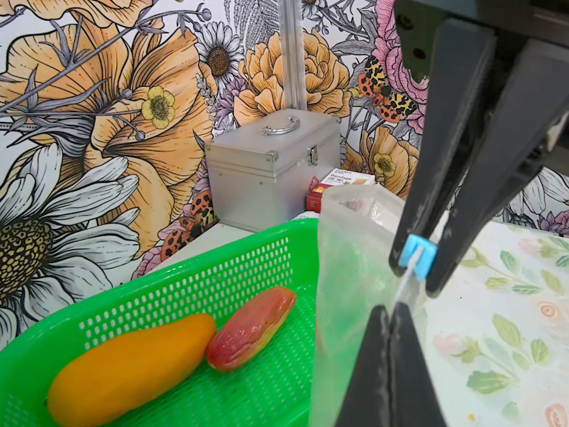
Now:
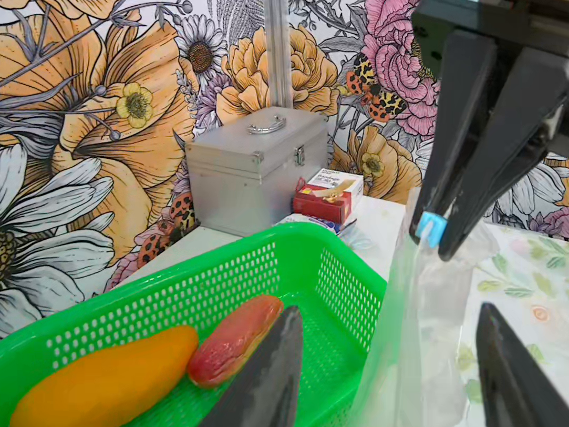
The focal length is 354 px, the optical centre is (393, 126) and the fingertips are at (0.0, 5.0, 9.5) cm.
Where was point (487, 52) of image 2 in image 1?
[486, 45]
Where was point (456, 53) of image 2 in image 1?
[447, 47]
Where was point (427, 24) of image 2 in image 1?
[413, 12]
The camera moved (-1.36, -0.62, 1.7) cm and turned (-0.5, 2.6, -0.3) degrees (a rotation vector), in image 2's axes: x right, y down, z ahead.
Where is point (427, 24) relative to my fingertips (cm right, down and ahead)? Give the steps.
In image 1: (413, 12)
Lens distortion: small
Corrected for the turn = (413, 12) rotated by (0.5, -2.6, 0.3) degrees = (398, 9)
Disparity in x = 398 - 427 = -29 px
Pixels from centre = 398 - 393 = 5 px
Depth = (focal length * move right - pixels from centre * move ahead) / disparity = (354 * (-1.36) - 5 * 1.7) / (-29) = (-481.44 - 8.5) / (-29) = -489.94 / (-29) = 16.9 cm
Right of the camera: about 1.6 cm
Down from the camera: about -4.5 cm
Offset = (right, down, depth) - fingertips = (1.6, -4.5, 16.9) - (0.0, 5.0, 9.5) = (1.6, -9.5, 7.4) cm
Would closing now pinch that exact spot? no
